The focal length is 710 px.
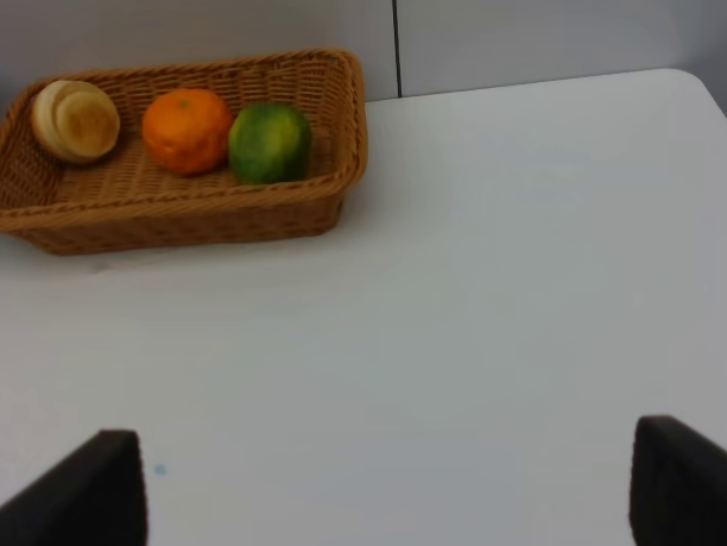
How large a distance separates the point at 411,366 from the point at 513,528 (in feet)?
0.395

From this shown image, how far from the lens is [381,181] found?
60.2 centimetres

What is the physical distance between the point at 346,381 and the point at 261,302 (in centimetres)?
9.6

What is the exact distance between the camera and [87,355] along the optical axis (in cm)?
49.6

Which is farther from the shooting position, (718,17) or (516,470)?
(718,17)

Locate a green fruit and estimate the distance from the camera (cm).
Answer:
[270, 143], 53.8 cm

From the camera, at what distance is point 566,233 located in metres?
0.538

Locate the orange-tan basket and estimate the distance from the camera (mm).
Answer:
[187, 219], 523 mm

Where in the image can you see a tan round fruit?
[74,120]

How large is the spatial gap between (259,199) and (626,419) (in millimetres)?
274

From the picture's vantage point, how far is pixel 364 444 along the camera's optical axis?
0.428m

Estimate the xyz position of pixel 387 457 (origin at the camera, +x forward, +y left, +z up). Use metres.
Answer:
(0.420, -0.014, -0.108)

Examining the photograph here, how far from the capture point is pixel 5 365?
1.624ft

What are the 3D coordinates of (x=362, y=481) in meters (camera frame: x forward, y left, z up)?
(0.411, 0.000, -0.119)

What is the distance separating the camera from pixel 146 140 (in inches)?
23.03

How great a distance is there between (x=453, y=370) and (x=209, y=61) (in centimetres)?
36.5

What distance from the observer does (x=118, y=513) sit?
0.116 meters

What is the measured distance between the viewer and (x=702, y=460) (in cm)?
10.2

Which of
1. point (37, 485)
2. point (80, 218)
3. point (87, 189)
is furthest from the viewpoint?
point (87, 189)

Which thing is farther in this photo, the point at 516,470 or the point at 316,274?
the point at 316,274
